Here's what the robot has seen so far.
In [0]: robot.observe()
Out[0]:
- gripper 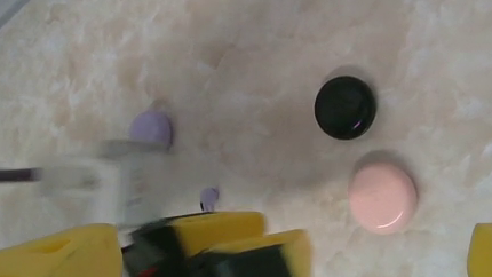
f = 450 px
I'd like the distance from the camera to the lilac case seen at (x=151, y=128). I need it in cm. 44.8 centimetres or so.
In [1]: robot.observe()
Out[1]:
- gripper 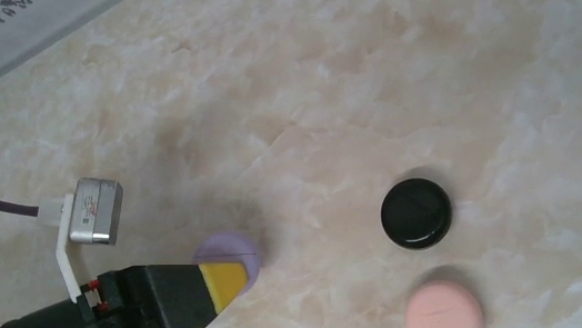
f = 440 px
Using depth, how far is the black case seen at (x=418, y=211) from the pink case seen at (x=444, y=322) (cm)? It comes to 7.2 centimetres.
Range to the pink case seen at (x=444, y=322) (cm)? 26.8 centimetres or so.
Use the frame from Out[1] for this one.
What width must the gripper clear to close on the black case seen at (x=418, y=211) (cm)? roughly 4.8 centimetres
